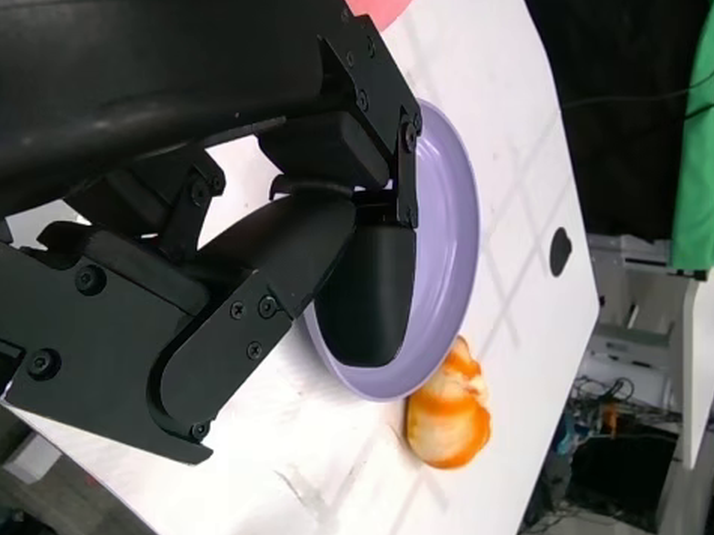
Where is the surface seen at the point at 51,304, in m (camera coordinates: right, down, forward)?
(-0.042, 0.005, 0.079)

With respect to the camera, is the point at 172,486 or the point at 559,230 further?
the point at 559,230

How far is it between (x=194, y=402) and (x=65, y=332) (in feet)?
0.08

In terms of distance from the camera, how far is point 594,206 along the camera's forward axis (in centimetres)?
107.7

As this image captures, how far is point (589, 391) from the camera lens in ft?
9.87

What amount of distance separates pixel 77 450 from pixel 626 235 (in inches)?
40.90

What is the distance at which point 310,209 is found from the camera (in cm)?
12.6

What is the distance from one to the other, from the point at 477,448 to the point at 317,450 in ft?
0.49

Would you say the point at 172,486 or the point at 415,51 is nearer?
the point at 172,486

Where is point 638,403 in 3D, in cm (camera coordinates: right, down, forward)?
(137.1, 66.5, 296.3)

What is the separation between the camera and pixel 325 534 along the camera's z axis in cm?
41.6

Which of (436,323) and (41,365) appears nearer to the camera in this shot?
(41,365)

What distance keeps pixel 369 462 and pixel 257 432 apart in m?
0.13

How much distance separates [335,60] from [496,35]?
468 millimetres

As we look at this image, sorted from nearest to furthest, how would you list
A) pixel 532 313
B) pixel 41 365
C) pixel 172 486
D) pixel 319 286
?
pixel 41 365 < pixel 319 286 < pixel 172 486 < pixel 532 313

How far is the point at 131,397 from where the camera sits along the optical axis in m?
0.09

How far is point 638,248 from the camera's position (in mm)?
1106

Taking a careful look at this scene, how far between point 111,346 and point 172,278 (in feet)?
0.05

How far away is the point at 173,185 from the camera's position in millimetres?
116

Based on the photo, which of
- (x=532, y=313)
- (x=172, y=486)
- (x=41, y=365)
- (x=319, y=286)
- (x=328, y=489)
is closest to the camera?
(x=41, y=365)

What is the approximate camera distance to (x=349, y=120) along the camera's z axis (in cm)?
12.6

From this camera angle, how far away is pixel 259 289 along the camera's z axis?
10.8cm

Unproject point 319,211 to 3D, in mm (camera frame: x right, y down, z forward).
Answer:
(-8, -12, 127)
